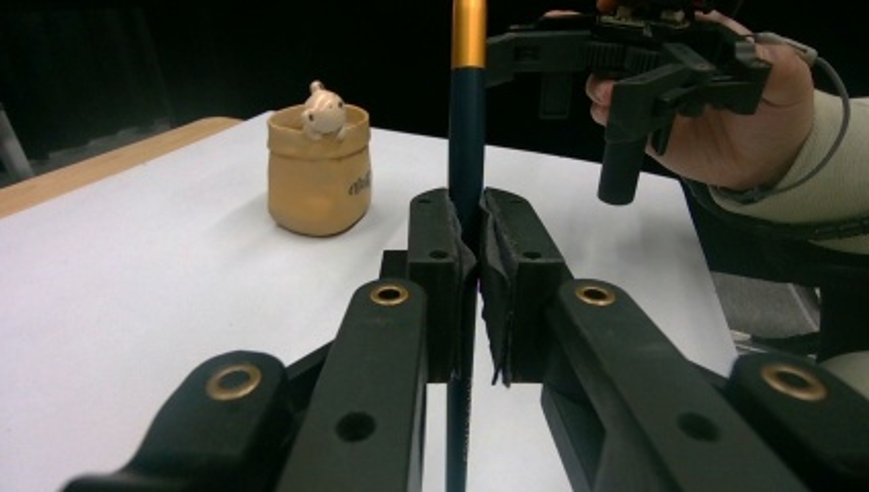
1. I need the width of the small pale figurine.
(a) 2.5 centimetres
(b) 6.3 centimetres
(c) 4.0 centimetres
a
